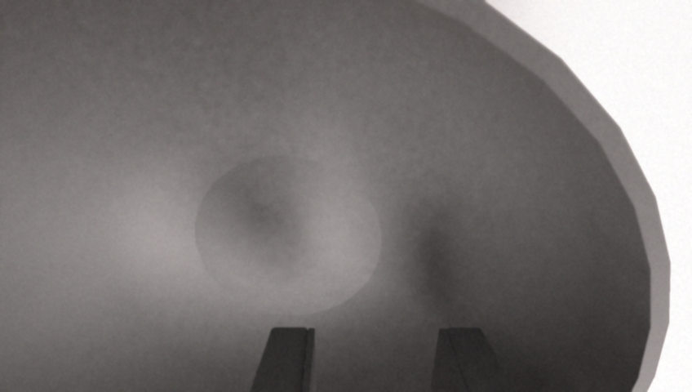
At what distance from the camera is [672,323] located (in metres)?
0.140

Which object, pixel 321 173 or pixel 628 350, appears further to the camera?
pixel 321 173

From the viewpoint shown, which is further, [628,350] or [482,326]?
[482,326]

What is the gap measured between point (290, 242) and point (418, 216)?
0.132 feet

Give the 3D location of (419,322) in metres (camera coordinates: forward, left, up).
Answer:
(0.122, -0.024, -0.041)

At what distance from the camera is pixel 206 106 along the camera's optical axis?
0.305 feet

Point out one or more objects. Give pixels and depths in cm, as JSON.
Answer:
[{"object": "bowl", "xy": [312, 198], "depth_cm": 11.2}]

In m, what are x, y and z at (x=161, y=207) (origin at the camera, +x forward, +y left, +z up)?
(0.111, 0.054, -0.003)

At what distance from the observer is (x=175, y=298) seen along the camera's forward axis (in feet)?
0.404

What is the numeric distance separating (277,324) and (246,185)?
0.172 feet

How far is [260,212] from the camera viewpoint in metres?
0.114

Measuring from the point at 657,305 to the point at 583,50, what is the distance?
0.068m

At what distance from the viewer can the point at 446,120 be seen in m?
0.082

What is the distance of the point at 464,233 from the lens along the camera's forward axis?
0.105 meters

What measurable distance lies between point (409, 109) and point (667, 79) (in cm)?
7.6

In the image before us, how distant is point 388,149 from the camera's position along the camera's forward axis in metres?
0.101

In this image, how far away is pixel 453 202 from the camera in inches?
4.02

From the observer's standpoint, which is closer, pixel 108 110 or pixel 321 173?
pixel 108 110
